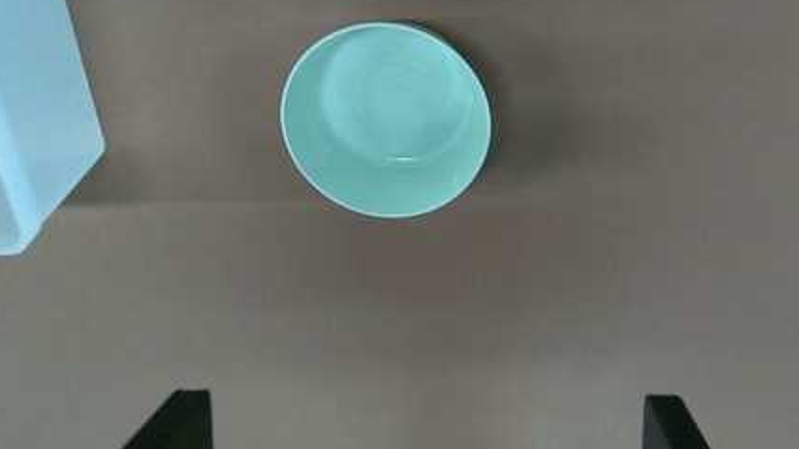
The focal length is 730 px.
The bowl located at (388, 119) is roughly 12.7 cm across.
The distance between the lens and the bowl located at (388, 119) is 47.3 cm.
